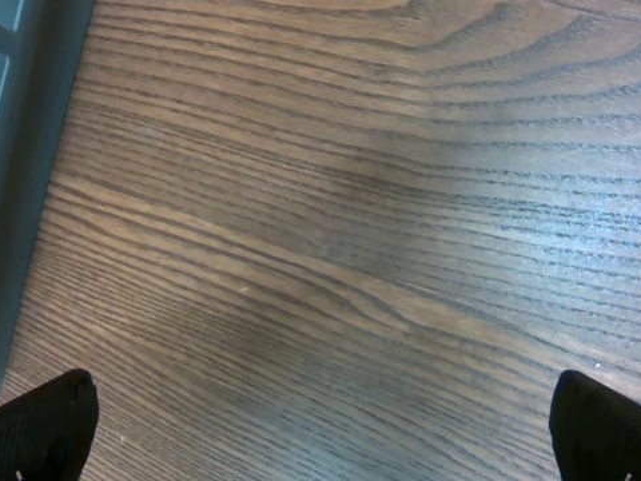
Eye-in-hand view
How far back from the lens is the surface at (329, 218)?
19.1 cm.
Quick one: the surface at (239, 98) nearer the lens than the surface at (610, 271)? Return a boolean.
False
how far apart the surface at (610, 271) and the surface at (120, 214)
22.0 cm.
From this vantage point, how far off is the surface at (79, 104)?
22.7 cm.
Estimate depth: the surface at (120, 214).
21.9 cm.
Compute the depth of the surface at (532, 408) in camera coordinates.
16.9 cm.
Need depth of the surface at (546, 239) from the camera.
16.9 cm.
